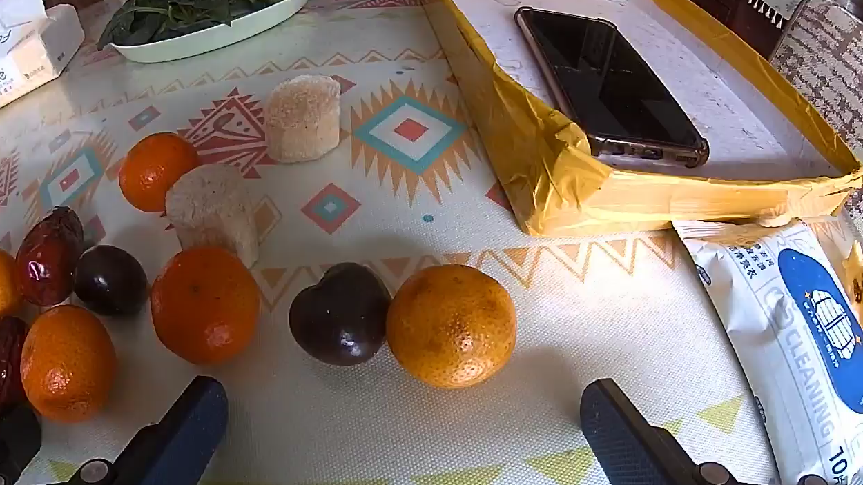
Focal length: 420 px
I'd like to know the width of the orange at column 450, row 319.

3.2 cm or so.

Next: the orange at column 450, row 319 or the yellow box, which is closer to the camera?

The orange, I think.

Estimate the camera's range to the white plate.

Somewhere near 24.6 cm.

